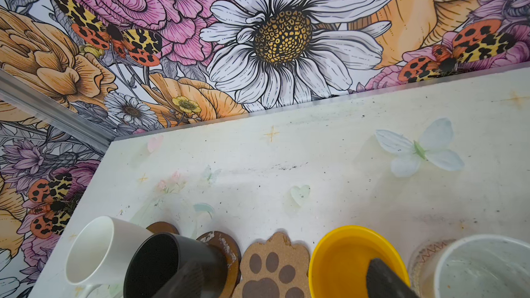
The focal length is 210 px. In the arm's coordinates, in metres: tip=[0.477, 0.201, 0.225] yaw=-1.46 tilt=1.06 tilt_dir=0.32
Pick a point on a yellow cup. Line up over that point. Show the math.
Yellow cup: at (344, 276)
Where the gripper would land: (339, 282)
Offset right in the image ≈ 0.006 m
Offset up in the image ≈ 0.005 m
Image right, in the arm's axes = (cos(yaw), sin(yaw)) = (cos(-1.46), sin(-1.46)) = (0.111, -0.994)
Image up, in the arm's axes = (-sin(yaw), cos(yaw)) = (0.994, 0.111)
Move = offset right × image right + offset up × image up = 0.006 × (0.111, -0.994) + 0.005 × (0.994, 0.111) = (0.006, -0.005) m
New position = tip + move = (0.477, 0.201) + (0.006, -0.005) = (0.483, 0.196) m
Length of the move = √(0.006² + (-0.005)²) = 0.008 m
Already lined up (within 0.02 m)? 0.008 < 0.02, so yes
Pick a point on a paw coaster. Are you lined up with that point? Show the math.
Paw coaster: at (272, 279)
Where the gripper would land: (339, 282)
Offset right in the image ≈ -0.092 m
Offset up in the image ≈ 0.004 m
Image right, in the arm's axes = (cos(yaw), sin(yaw)) = (cos(-1.46), sin(-1.46)) = (0.111, -0.994)
Image up, in the arm's axes = (-sin(yaw), cos(yaw)) = (0.994, 0.111)
Move = offset right × image right + offset up × image up = -0.092 × (0.111, -0.994) + 0.004 × (0.994, 0.111) = (-0.006, 0.092) m
New position = tip + move = (0.477, 0.201) + (-0.006, 0.092) = (0.471, 0.293) m
Length of the move = √((-0.006)² + 0.092²) = 0.092 m
Lined up (within 0.02 m)? 0.092 ≥ 0.02, so no
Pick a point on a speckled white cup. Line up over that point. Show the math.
Speckled white cup: at (510, 276)
Where the gripper would land: (339, 282)
Offset right in the image ≈ 0.158 m
Offset up in the image ≈ 0.002 m
Image right, in the arm's axes = (cos(yaw), sin(yaw)) = (cos(-1.46), sin(-1.46)) = (0.111, -0.994)
Image up, in the arm's axes = (-sin(yaw), cos(yaw)) = (0.994, 0.111)
Move = offset right × image right + offset up × image up = 0.158 × (0.111, -0.994) + 0.002 × (0.994, 0.111) = (0.020, -0.157) m
New position = tip + move = (0.477, 0.201) + (0.020, -0.157) = (0.497, 0.044) m
Length of the move = √(0.020² + (-0.157)²) = 0.158 m
Already lined up (within 0.02 m)? 0.158 ≥ 0.02, so no
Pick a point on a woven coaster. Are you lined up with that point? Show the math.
Woven coaster: at (426, 251)
Where the gripper would land: (339, 282)
Offset right in the image ≈ 0.103 m
Offset up in the image ≈ 0.029 m
Image right, in the arm's axes = (cos(yaw), sin(yaw)) = (cos(-1.46), sin(-1.46)) = (0.111, -0.994)
Image up, in the arm's axes = (-sin(yaw), cos(yaw)) = (0.994, 0.111)
Move = offset right × image right + offset up × image up = 0.103 × (0.111, -0.994) + 0.029 × (0.994, 0.111) = (0.040, -0.099) m
New position = tip + move = (0.477, 0.201) + (0.040, -0.099) = (0.517, 0.102) m
Length of the move = √(0.040² + (-0.099)²) = 0.107 m
Lined up (within 0.02 m)? 0.107 ≥ 0.02, so no
